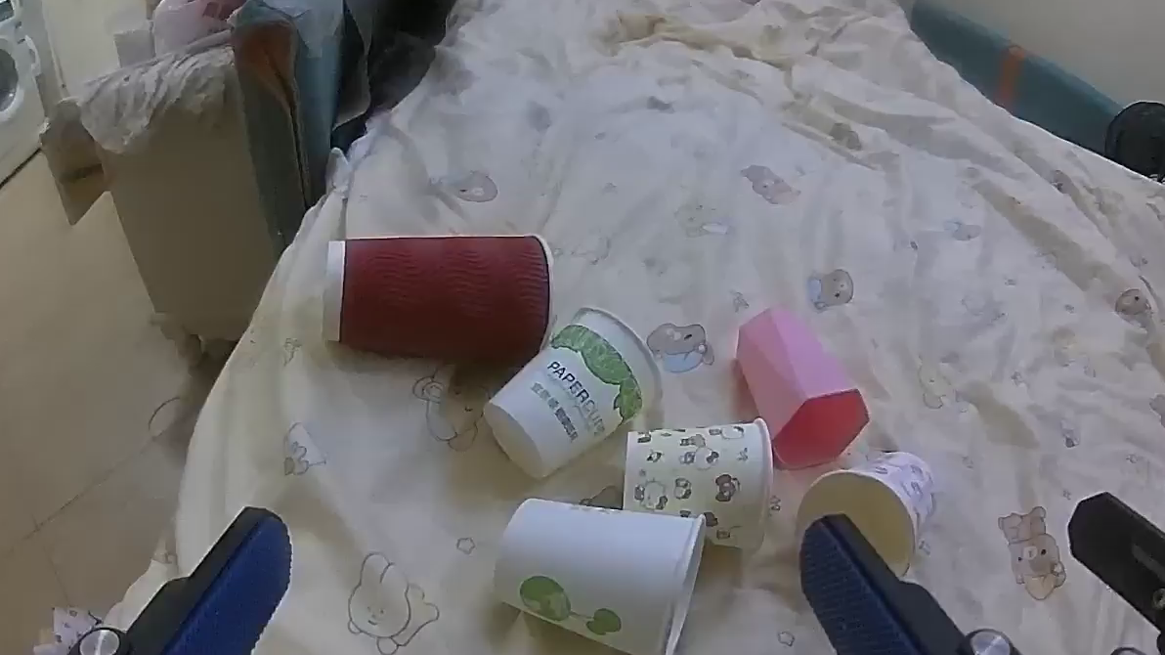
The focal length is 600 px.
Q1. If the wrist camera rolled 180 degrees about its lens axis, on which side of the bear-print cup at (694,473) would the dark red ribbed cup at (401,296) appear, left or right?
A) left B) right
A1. B) right

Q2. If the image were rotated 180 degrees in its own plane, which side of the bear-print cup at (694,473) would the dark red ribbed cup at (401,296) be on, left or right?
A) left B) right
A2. B) right

